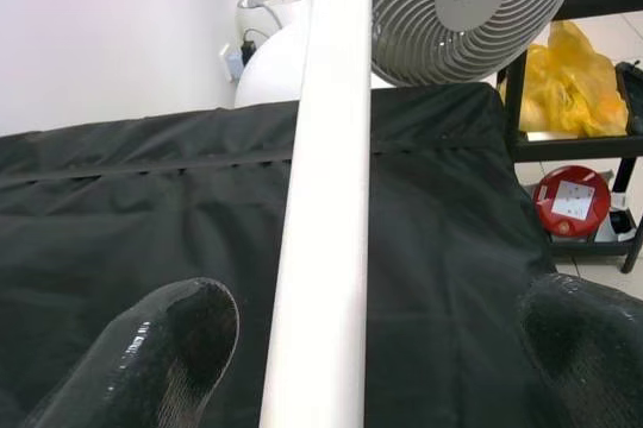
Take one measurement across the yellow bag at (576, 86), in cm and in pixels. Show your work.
Real size ≈ 20.1 cm
Opposite edges: (572, 132), (581, 32)
Apparent size = √((581 − 572)² + (132 − 32)²) = 100 px
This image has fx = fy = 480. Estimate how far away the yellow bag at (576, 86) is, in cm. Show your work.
Depth = focal length × real size ÷ apparent size = 480 × 20.1 ÷ 100 = 96.5 cm
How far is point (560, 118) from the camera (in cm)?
94.2
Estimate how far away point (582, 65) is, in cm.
93.8
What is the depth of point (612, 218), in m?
1.146
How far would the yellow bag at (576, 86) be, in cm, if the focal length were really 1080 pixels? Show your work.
Depth = focal length × real size ÷ apparent size = 1080 × 20.1 ÷ 100 = 217.1 cm
